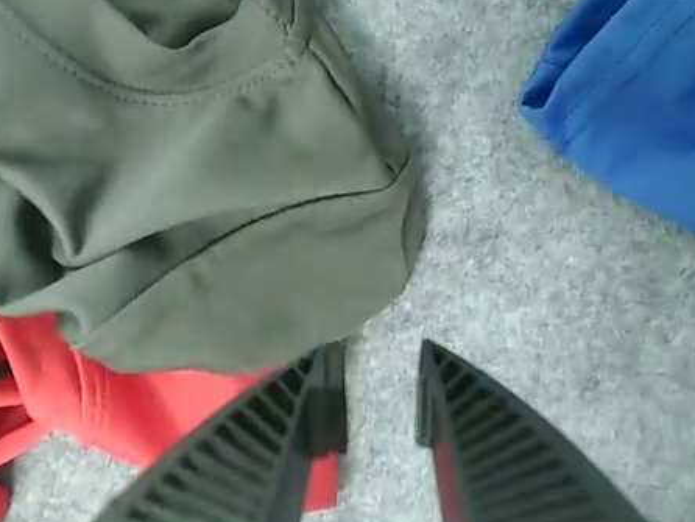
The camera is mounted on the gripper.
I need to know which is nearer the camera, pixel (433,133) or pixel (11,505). pixel (433,133)
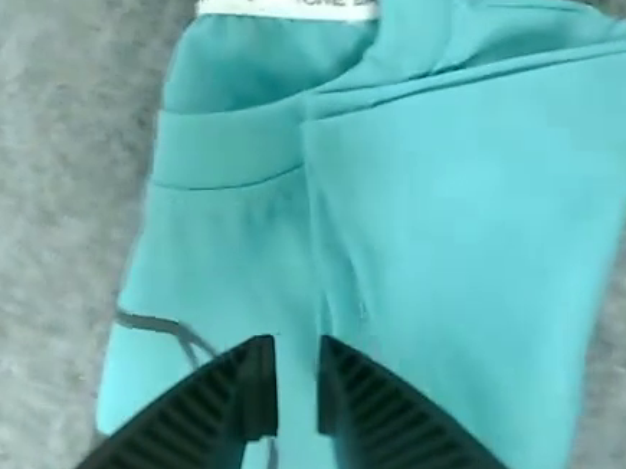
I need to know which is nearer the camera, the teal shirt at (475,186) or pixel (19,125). the teal shirt at (475,186)
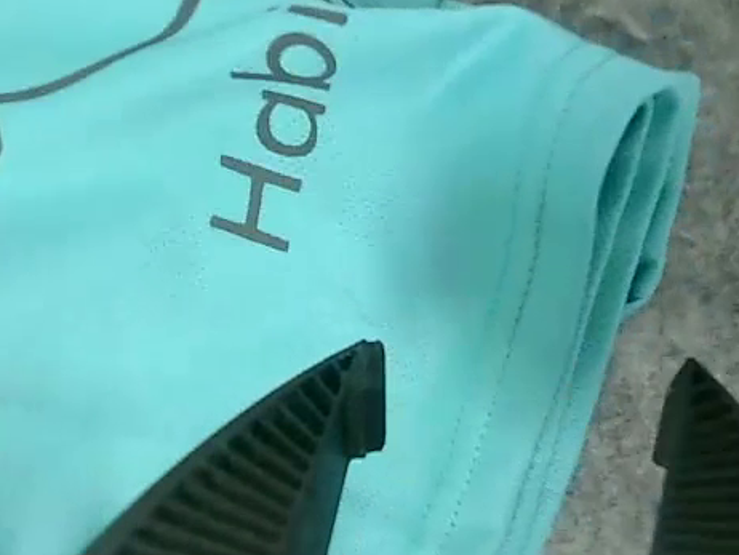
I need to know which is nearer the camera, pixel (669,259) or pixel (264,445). pixel (264,445)
